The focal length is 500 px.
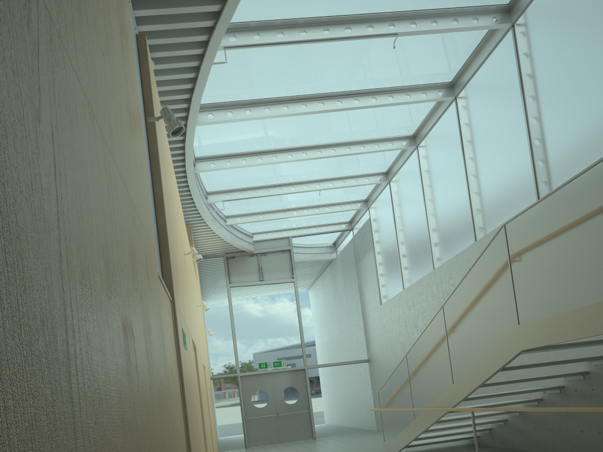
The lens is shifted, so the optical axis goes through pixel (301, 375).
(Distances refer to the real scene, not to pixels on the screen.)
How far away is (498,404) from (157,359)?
583 cm

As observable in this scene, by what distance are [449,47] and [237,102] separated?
329cm

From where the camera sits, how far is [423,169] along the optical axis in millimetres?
10053

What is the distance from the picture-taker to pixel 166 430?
7.50ft

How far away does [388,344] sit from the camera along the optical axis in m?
13.1

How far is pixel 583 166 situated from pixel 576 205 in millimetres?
2536

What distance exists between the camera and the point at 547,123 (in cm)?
640

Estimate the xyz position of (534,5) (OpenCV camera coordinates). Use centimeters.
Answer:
(298, -473, 639)

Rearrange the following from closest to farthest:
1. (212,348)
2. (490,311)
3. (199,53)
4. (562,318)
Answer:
(562,318)
(490,311)
(199,53)
(212,348)

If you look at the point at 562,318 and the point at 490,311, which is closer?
the point at 562,318

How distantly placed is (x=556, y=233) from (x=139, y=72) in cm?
354

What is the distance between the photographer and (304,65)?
7.23 metres

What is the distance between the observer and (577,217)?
3918mm

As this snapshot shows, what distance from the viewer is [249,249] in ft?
47.3

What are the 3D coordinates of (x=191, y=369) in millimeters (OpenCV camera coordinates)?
(-1061, -56, 4806)

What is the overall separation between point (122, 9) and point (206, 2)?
3.40m

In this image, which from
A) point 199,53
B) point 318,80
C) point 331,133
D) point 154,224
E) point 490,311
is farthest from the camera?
point 331,133

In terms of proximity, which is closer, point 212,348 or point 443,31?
point 443,31

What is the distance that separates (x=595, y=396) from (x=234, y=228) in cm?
1016

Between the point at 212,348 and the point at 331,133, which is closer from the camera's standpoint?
the point at 331,133

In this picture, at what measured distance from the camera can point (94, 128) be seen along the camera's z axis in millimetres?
1388

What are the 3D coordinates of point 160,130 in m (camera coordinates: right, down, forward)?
(-1.20, -2.10, 4.27)

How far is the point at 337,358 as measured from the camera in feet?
48.9
